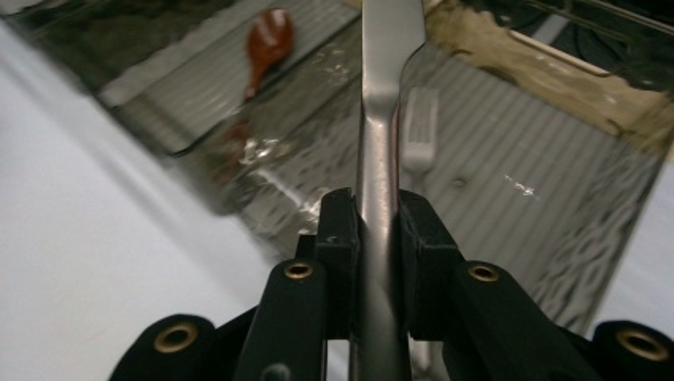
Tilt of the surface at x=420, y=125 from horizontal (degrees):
7 deg
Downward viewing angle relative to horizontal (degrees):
62 deg
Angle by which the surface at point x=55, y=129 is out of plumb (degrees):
90 deg
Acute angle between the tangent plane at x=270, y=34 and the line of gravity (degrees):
74 deg
